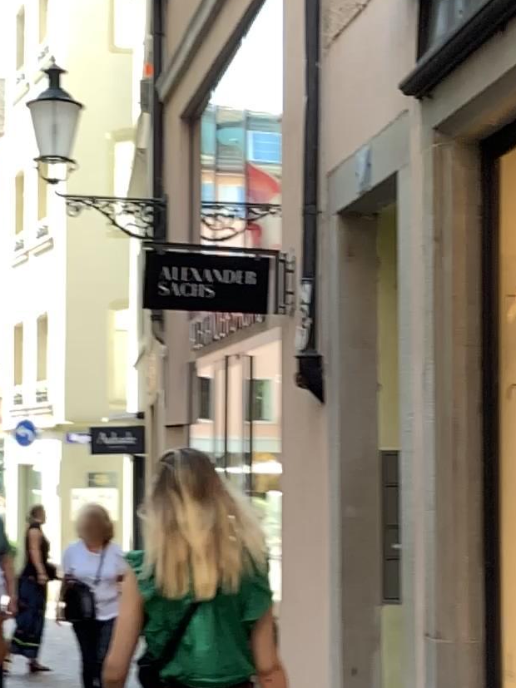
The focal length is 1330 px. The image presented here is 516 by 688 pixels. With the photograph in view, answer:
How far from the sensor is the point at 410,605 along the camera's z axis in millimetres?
4502

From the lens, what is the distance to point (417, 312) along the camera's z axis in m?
4.50

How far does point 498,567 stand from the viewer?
4.55m

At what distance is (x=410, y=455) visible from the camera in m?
4.50

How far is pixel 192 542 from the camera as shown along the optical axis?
350 centimetres

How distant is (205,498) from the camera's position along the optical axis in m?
3.55

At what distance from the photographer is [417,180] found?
14.7 feet
